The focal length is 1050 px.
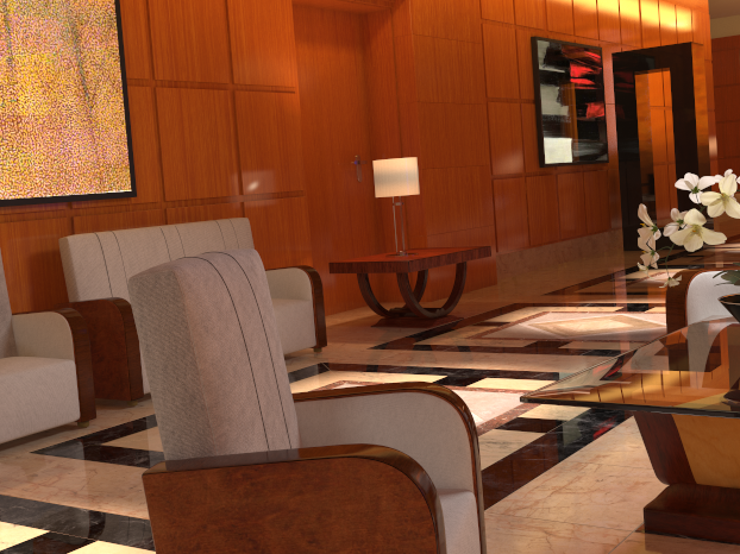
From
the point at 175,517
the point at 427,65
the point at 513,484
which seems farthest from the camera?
the point at 427,65

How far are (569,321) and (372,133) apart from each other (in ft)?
9.52

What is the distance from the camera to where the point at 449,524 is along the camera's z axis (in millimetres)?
2266

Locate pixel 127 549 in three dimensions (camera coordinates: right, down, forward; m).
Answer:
(-0.77, 0.86, 3.33)

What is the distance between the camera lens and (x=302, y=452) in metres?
2.01

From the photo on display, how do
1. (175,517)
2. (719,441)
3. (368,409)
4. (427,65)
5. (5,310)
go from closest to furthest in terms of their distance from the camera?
(175,517) < (368,409) < (719,441) < (5,310) < (427,65)

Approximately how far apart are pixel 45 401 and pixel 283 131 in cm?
359

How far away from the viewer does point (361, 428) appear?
101 inches

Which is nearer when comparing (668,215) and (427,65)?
(427,65)

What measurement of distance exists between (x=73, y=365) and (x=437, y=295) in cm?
495

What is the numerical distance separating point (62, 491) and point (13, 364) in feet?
3.49

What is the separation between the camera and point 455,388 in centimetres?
555

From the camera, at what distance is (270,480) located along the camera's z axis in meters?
1.97

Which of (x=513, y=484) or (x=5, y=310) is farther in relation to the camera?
(x=5, y=310)

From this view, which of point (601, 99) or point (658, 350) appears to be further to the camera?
point (601, 99)

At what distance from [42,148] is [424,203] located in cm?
418

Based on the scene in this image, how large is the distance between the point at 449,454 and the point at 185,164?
4892 mm

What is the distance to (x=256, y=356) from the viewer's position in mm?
2322

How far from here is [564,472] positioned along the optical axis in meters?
3.87

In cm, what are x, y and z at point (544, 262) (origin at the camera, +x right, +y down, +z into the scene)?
(196, -17, 1203)

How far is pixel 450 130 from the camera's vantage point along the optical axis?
32.3 ft

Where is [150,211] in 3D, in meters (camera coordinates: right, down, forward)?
(-1.43, -0.43, 6.78)

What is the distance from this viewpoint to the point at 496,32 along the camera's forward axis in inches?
434
